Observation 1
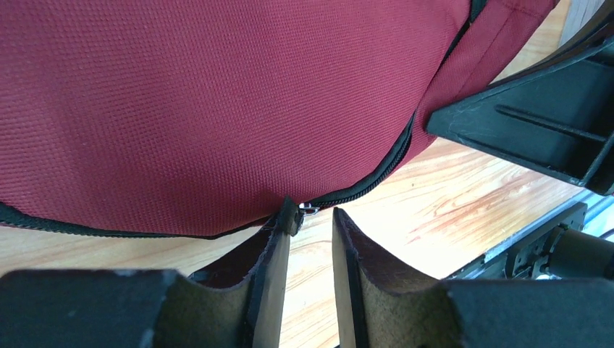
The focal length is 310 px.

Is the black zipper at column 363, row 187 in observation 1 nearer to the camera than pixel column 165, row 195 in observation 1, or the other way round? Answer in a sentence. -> Pixel column 165, row 195 in observation 1 is closer.
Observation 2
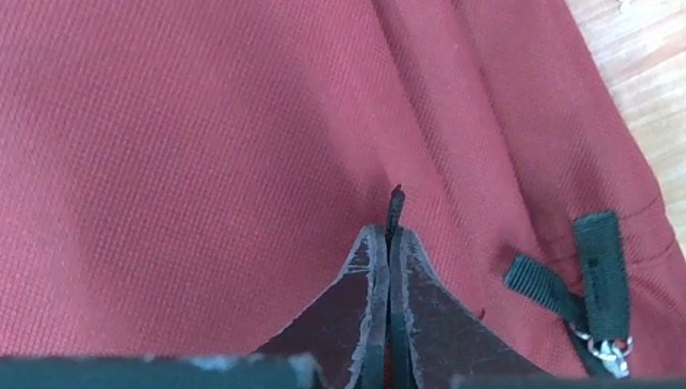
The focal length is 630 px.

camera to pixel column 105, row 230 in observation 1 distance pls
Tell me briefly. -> Close to 4.4 inches.
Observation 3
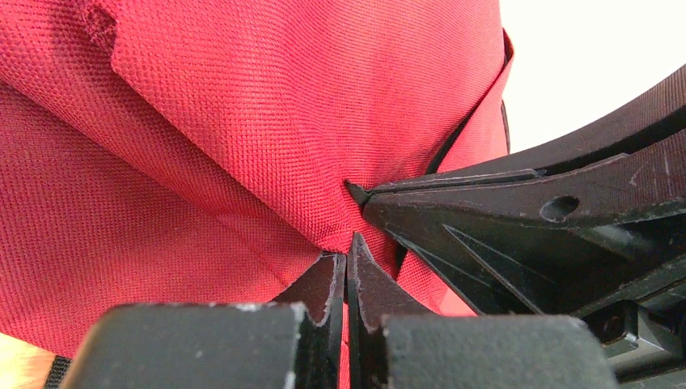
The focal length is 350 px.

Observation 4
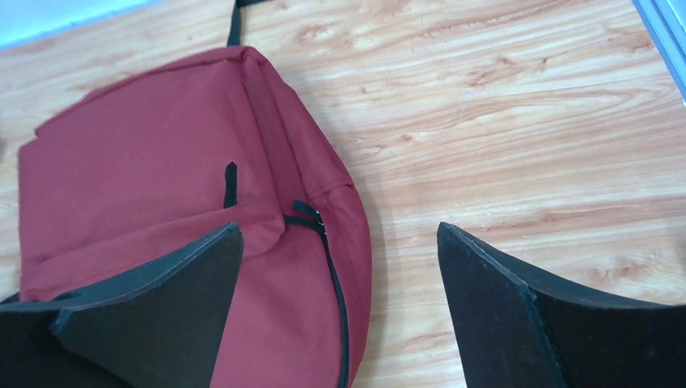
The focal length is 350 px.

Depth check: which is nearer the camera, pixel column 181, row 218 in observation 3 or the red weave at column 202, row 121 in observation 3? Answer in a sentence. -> The red weave at column 202, row 121 in observation 3 is closer.
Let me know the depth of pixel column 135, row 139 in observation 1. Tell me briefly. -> About 4.1 inches from the camera.
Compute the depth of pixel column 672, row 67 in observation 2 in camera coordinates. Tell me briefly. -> 8.5 inches from the camera.
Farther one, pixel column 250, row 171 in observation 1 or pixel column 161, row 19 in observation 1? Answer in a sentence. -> Pixel column 250, row 171 in observation 1 is further away.
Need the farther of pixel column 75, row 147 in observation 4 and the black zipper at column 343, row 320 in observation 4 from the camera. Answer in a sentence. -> The more distant is pixel column 75, row 147 in observation 4.
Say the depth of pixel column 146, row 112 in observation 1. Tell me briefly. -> 4.0 inches.
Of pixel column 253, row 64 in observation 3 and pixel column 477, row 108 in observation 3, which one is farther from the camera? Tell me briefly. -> pixel column 477, row 108 in observation 3
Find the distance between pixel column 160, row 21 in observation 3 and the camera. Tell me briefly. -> About 3.3 inches.
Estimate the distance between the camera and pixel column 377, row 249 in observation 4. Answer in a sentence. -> Its depth is about 13.8 inches.
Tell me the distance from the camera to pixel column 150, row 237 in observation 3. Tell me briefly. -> Approximately 5.1 inches.
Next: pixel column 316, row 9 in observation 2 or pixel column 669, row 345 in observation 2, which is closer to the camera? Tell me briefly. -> Closer: pixel column 316, row 9 in observation 2
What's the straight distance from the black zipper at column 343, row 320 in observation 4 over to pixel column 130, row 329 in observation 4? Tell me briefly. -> Approximately 9.3 inches.
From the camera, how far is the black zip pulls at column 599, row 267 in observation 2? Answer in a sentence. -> It's 6.6 inches away.
